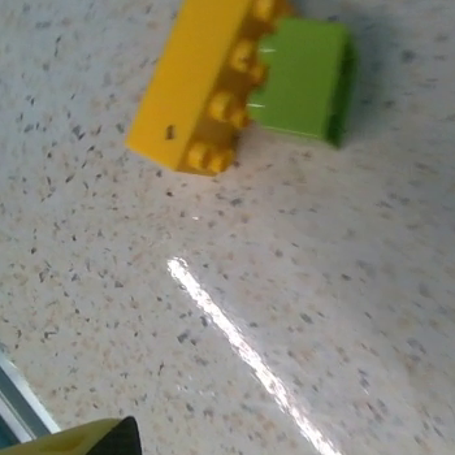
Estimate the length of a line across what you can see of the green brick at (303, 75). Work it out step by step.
True size: about 3.0 cm
Opposite edges: (292, 132), (314, 21)
Size in the image = sqrt((314 - 292)^2 + (132 - 21)^2) = 113 px
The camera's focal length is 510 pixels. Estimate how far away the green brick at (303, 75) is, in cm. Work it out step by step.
Depth = focal length * true size / size in the image = 510 * 3.0 / 113 = 13.5 cm
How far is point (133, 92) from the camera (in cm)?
18.4
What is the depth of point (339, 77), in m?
0.143
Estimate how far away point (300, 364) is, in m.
0.179
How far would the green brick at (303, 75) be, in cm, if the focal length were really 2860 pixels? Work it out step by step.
Depth = focal length * true size / size in the image = 2860 * 3.0 / 113 = 75.9 cm
